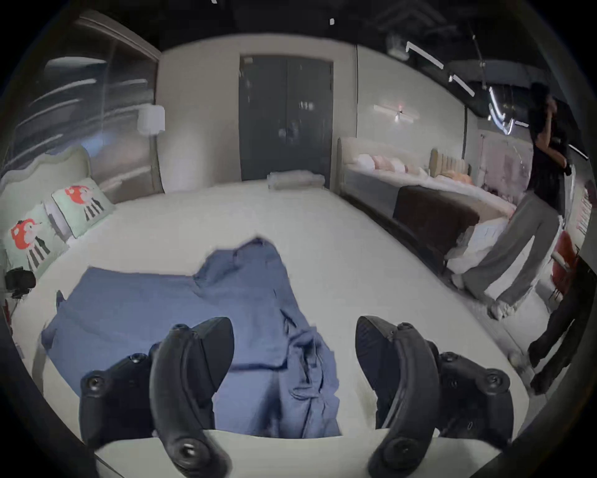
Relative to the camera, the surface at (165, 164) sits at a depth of 2.07 meters.
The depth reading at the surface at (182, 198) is 0.84 meters.
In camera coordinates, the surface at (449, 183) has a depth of 2.53 meters.
